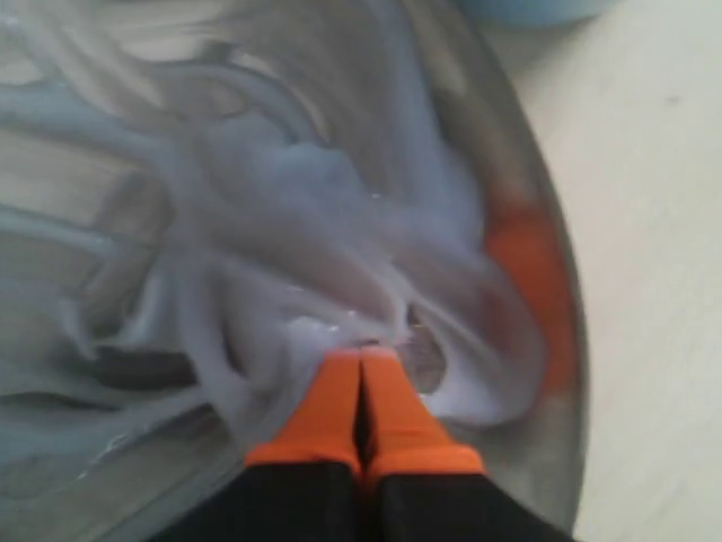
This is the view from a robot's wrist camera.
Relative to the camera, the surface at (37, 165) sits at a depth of 10.3 cm.
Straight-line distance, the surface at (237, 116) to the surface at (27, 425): 7.2 cm.
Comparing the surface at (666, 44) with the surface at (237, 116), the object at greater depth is the surface at (666, 44).
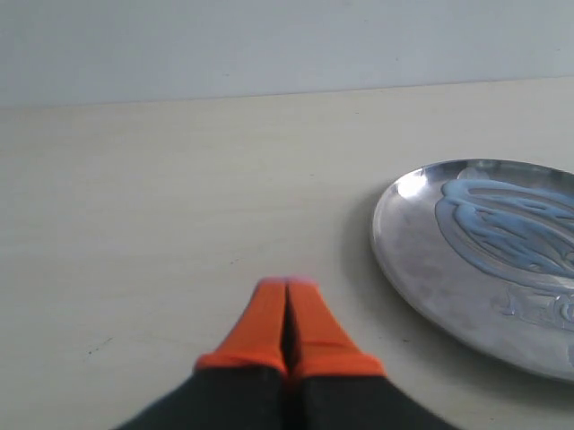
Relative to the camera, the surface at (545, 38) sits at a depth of 63.2 cm.
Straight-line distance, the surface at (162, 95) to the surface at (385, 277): 42.7 cm.
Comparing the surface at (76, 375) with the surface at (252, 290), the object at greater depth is the surface at (252, 290).
